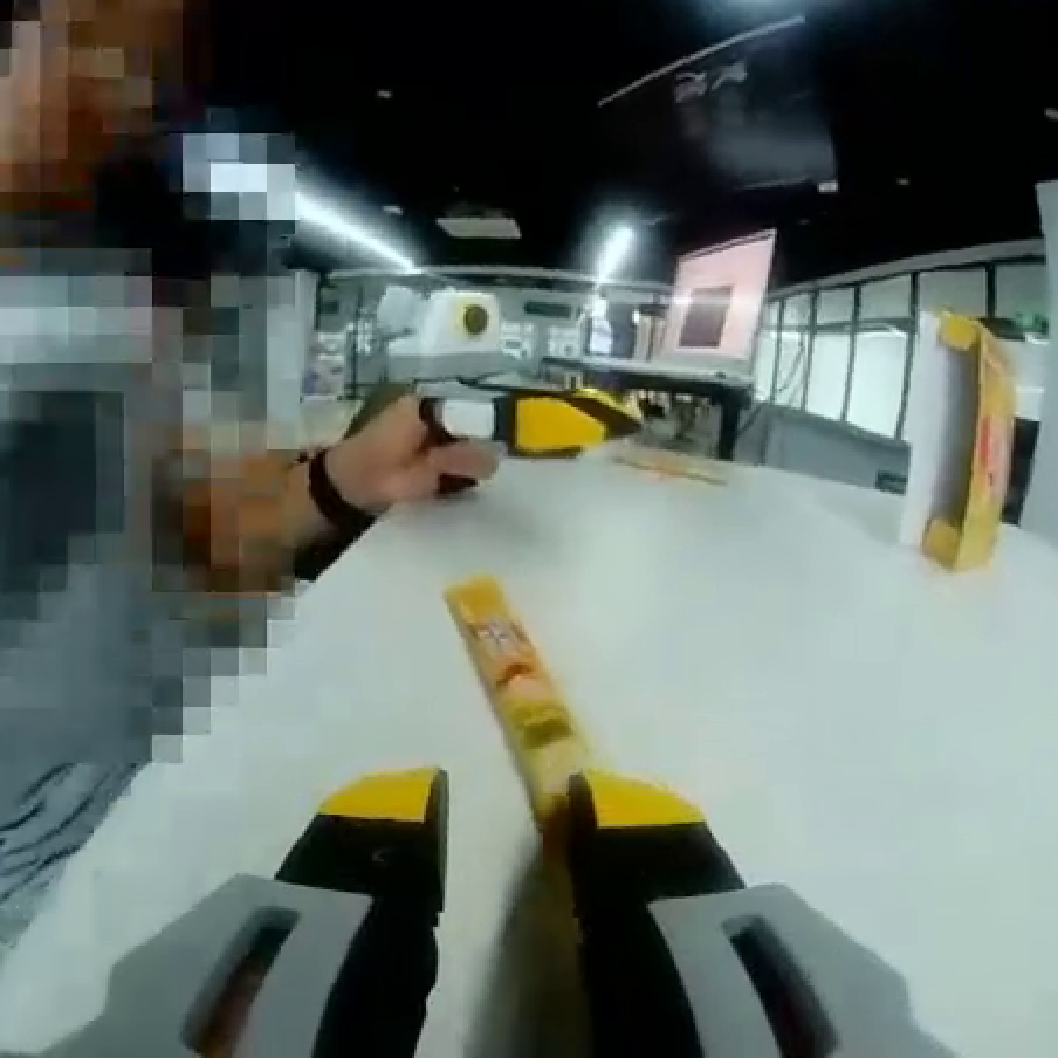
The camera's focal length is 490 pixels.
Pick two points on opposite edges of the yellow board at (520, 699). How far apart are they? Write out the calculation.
Physical size ≈ 2.1 cm
Edge pixels: (497, 710), (555, 685)
Size in pixels = sqrt((555 - 497)^2 + (710 - 685)^2) = 63 px
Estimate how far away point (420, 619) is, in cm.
21.5
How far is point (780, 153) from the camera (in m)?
0.477
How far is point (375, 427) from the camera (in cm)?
35.2
